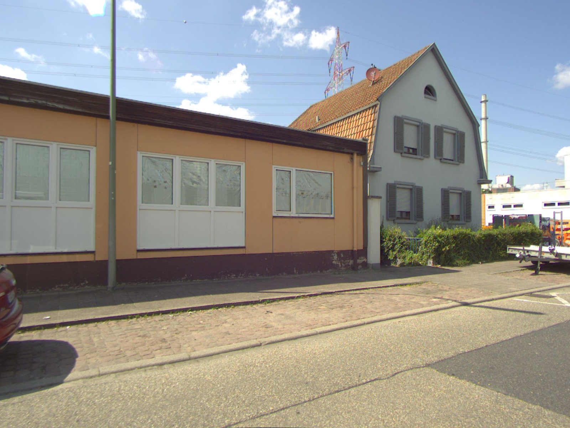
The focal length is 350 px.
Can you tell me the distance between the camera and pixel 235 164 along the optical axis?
9273mm

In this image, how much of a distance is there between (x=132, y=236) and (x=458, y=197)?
17814 mm

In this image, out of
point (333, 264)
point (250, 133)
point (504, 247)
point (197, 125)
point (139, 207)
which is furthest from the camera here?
point (504, 247)

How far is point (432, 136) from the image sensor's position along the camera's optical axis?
18.5 meters

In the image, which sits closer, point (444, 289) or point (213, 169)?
point (444, 289)

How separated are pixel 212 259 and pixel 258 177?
96.6 inches

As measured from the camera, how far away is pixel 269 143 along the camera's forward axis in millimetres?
9803

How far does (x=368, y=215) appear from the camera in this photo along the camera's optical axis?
11.8 metres

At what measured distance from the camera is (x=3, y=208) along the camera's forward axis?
649 cm

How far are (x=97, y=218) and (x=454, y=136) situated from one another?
60.9 feet

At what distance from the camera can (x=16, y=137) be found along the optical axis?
666 centimetres

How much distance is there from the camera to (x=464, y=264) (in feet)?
42.7

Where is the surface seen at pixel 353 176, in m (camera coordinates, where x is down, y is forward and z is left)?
(-1.15, 11.45, -2.19)

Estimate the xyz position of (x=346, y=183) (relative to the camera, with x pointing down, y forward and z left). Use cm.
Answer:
(-94, 1139, -196)

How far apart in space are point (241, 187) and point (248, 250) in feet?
5.37

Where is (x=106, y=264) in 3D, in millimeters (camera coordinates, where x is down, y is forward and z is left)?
(1002, 7085, 3694)

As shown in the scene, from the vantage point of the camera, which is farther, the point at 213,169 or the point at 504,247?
the point at 504,247

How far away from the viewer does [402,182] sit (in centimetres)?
1716

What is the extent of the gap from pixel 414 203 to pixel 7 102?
16257mm

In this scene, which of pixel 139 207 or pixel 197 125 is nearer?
pixel 139 207

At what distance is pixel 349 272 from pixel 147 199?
19.1 ft

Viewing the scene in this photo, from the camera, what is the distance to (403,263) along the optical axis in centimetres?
1258

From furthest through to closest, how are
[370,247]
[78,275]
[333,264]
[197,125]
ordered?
[370,247] → [333,264] → [197,125] → [78,275]
